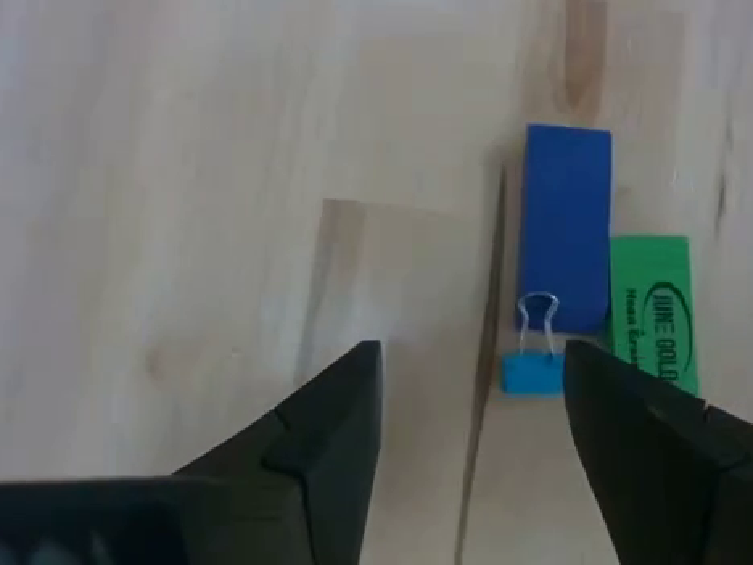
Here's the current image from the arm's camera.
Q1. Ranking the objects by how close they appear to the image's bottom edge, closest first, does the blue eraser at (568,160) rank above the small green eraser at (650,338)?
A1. No.

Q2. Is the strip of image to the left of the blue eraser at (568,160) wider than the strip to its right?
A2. Yes.

